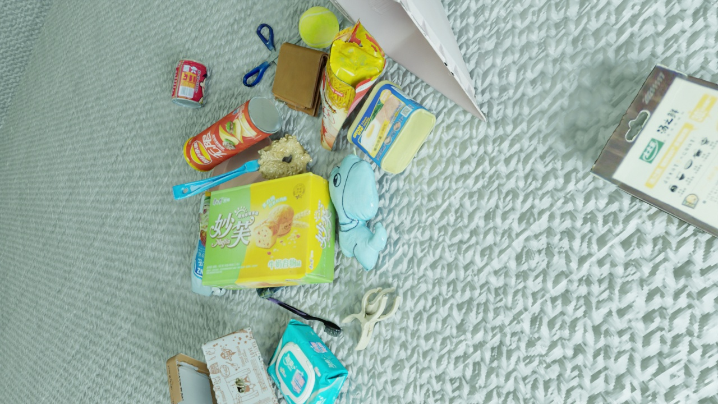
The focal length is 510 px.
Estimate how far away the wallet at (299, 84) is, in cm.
87.9
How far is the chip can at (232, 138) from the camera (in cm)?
92.1
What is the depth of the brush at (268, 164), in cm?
86.1
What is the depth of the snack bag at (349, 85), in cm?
73.3
